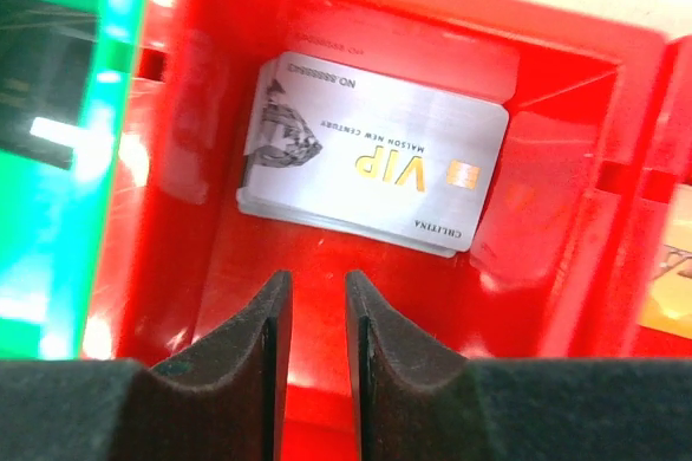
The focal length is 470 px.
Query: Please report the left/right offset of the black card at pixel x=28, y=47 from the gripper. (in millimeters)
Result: 113 mm to the left
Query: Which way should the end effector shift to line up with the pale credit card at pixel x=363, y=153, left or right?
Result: Right
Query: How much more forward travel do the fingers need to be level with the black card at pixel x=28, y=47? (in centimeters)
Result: 8.7 cm
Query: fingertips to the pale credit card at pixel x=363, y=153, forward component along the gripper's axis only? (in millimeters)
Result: 49 mm
